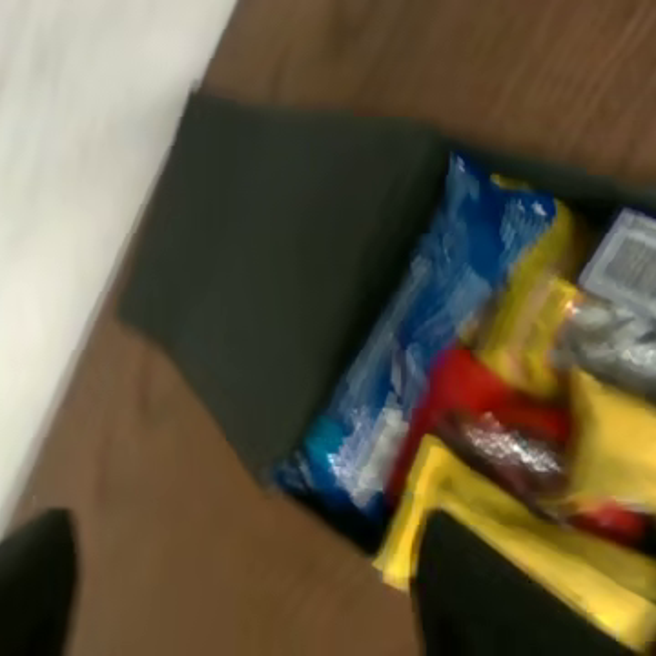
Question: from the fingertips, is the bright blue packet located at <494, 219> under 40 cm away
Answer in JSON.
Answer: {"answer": true}

